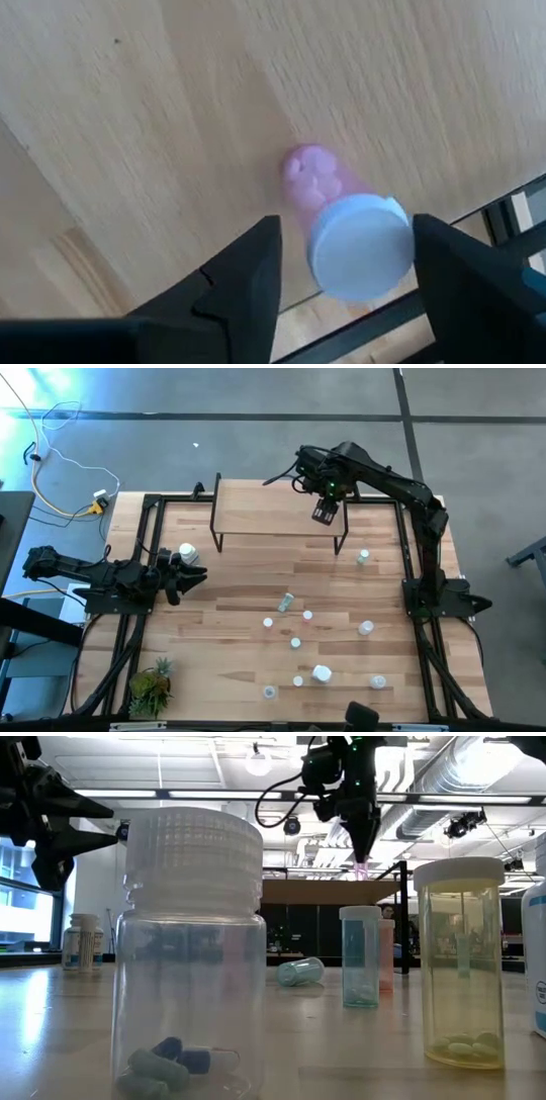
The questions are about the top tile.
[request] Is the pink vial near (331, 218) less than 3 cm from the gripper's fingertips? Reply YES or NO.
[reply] YES
